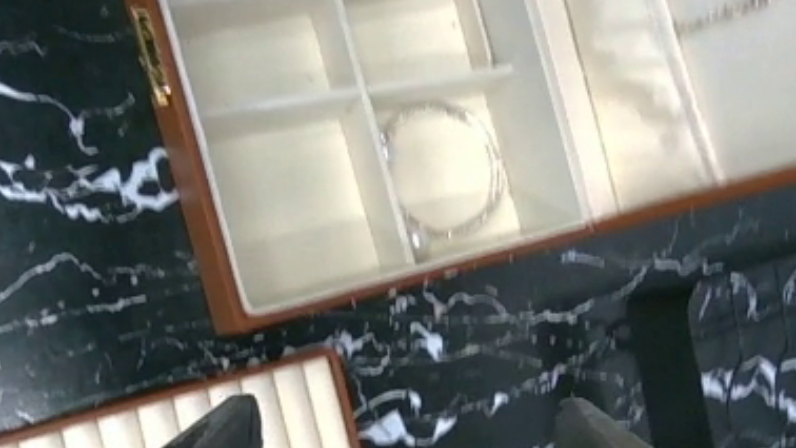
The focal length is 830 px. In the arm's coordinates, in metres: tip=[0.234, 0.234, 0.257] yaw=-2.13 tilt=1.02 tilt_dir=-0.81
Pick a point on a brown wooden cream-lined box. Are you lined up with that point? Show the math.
Brown wooden cream-lined box: pixel (605, 11)
Spot straight below the gripper: (207, 401)
Error right in the picture ≈ 0.160 m
Error up in the picture ≈ 0.174 m
Picture right, in the arm's axes = (cos(yaw), sin(yaw)) = (cos(-2.13), sin(-2.13)) = (-0.531, -0.848)
Picture up, in the arm's axes = (-sin(yaw), cos(yaw)) = (0.848, -0.531)
Move = error right · picture right + error up · picture up = 0.160 · (-0.531, -0.848) + 0.174 · (0.848, -0.531) = (0.063, -0.228) m
Goal = tip + move = (0.234, 0.234) + (0.063, -0.228) = (0.297, 0.006) m
Distance to move = √(0.063² + (-0.228)²) = 0.237 m
Lined up (within 0.02 m)? 0.237 ≥ 0.02, so no
